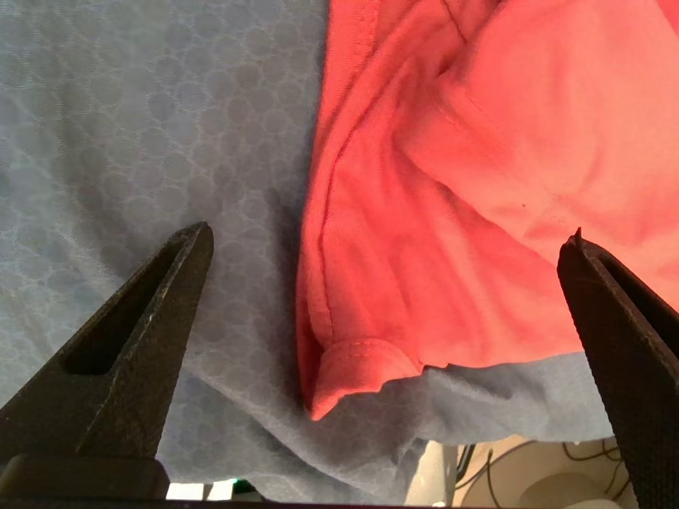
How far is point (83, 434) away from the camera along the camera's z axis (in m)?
0.068

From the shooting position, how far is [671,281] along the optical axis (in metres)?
0.194

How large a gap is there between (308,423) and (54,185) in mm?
99

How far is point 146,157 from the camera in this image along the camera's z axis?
4.97 inches

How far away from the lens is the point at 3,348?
0.515 feet

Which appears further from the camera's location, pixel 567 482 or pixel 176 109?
pixel 567 482

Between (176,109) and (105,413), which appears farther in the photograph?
(176,109)

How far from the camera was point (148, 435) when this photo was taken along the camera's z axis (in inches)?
3.57

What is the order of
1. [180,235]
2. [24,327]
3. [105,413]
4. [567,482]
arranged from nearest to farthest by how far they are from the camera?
1. [105,413]
2. [180,235]
3. [24,327]
4. [567,482]

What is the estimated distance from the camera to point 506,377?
204 mm

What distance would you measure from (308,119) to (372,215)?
0.033 metres

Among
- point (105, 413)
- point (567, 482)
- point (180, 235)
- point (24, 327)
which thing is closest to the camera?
point (105, 413)

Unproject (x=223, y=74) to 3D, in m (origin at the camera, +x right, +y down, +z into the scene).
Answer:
(-0.031, -0.048, 0.125)

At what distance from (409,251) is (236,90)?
6.7 centimetres

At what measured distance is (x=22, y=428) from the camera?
0.226ft

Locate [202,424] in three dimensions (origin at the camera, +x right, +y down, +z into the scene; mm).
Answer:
(-44, 54, 148)

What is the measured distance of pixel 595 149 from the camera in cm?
14.6

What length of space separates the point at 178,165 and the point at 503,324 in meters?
0.110

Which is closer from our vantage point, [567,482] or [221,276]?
[221,276]

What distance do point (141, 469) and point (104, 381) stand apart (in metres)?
0.019

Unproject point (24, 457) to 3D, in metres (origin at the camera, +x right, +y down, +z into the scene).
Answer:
(-0.044, 0.028, 0.065)

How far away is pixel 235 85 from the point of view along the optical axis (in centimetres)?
12.6

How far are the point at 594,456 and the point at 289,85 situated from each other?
148.9cm
